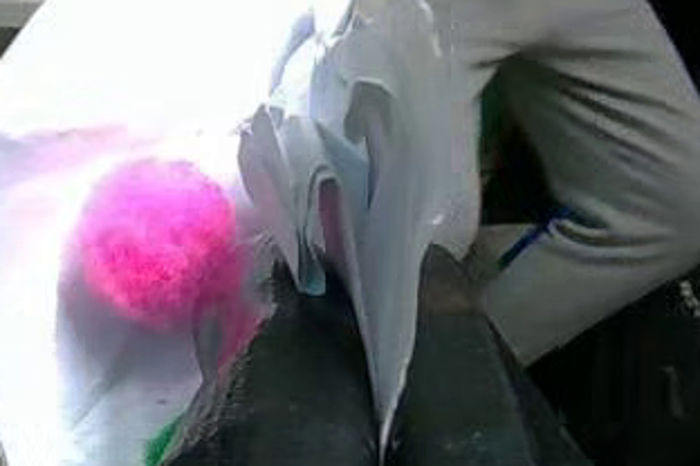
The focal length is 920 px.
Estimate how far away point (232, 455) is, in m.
0.061
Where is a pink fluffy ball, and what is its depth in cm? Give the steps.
Position in the image: (155, 238)
Opposite edges: (75, 246), (243, 246)
Size in pixels = 243 − 75 = 168 px
True size ≈ 2.2 cm
Depth = focal length × true size / size in pixels = 920 × 2.2 / 168 = 12.0 cm
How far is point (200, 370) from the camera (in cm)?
11.2
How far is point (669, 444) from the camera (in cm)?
99.5
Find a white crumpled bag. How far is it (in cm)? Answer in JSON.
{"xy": [160, 110], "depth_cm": 12.2}
